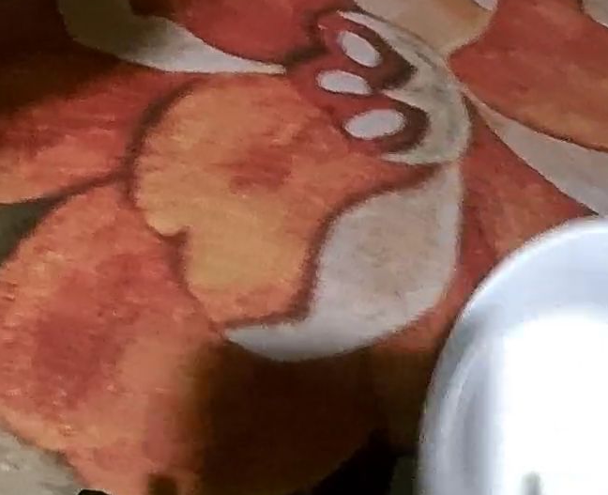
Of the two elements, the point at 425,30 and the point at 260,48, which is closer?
the point at 260,48

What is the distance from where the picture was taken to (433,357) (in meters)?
0.173

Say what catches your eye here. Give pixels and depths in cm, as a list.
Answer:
- bowl (598, 431): 16.0 cm
- bench (205, 234): 17.5 cm

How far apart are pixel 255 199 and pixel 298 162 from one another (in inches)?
0.80

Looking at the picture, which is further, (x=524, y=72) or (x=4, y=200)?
(x=524, y=72)

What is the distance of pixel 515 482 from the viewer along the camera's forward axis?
154 mm

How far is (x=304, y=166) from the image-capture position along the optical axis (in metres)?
0.191

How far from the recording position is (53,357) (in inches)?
5.99

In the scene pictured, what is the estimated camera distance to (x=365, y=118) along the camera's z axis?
204 mm

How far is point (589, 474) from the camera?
0.158 m

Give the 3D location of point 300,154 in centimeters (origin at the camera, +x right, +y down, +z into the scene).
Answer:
(-0.1, -3.1, 19.3)

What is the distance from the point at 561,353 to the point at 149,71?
0.549ft

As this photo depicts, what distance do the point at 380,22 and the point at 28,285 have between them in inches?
6.57

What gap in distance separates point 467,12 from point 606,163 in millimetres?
92

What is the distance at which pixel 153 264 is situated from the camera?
0.169 metres

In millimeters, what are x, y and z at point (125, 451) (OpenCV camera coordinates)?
(-50, 54, 146)

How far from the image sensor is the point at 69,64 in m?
0.191

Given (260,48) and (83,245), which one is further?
(260,48)
